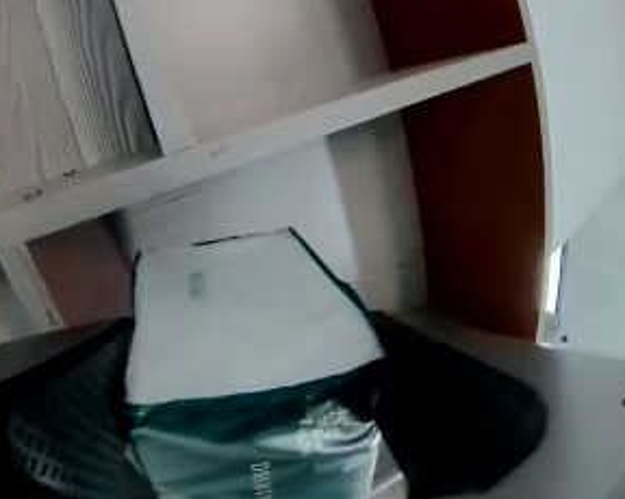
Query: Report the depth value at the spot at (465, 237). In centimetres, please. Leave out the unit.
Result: 28.7
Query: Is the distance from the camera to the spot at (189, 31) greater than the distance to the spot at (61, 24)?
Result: Yes.
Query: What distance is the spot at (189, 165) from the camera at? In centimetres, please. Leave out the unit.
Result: 9.6
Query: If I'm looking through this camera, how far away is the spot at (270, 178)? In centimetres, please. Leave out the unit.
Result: 24.4
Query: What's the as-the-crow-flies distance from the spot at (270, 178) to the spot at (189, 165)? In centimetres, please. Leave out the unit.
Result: 15.1
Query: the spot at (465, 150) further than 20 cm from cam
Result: Yes.
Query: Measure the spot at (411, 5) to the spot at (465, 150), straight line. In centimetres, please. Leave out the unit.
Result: 12.1
